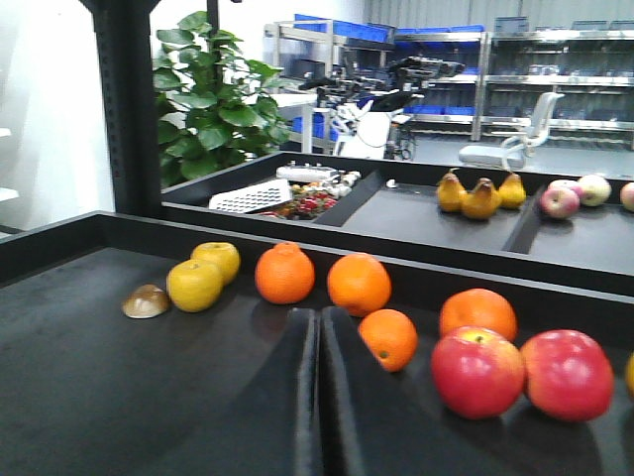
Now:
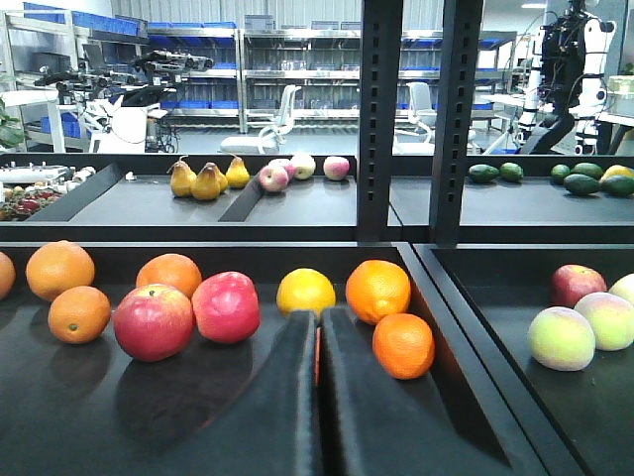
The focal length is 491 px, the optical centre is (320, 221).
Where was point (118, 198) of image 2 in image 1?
[383, 207]
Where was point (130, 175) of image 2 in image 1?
[391, 182]
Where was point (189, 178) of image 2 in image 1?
[459, 194]
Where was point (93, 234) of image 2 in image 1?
[380, 247]
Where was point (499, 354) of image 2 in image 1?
out of view
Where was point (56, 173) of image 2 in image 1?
[329, 175]
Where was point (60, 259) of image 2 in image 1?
[363, 273]
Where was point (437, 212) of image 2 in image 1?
out of view
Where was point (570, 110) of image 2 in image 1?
out of view
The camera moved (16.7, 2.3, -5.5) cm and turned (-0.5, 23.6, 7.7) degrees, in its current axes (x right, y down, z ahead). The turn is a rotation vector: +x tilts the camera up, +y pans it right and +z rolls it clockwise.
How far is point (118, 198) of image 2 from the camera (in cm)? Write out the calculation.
Same point in image 1: (383, 207)
Lens distortion: small
Corrected for the turn = (383, 207) rotated by (0.5, -23.6, -7.7) degrees = (174, 208)
Parallax in x = 174 − 118 = 56 px
Pixels from centre = 174 − 320 = -146 px
Depth = (focal length × move right − pixels from centre × move ahead) / parallax = (491 × 16.7 − (-146) × (-5.5)) / 56 = (8199.7 − 803) / 56 = 7396.7 / 56 = 132.1 cm
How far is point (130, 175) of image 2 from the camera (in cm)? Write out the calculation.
Same point in image 1: (391, 182)
Lens distortion: small
Corrected for the turn = (391, 182) rotated by (0.5, -23.6, -7.7) degrees = (179, 181)
Parallax in x = 179 − 130 = 49 px
Pixels from centre = 179 − 320 = -141 px
Depth = (focal length × move right − pixels from centre × move ahead) / parallax = (491 × 16.7 − (-141) × (-5.5)) / 49 = (8199.7 − 775.5) / 49 = 7424.2 / 49 = 151.5 cm
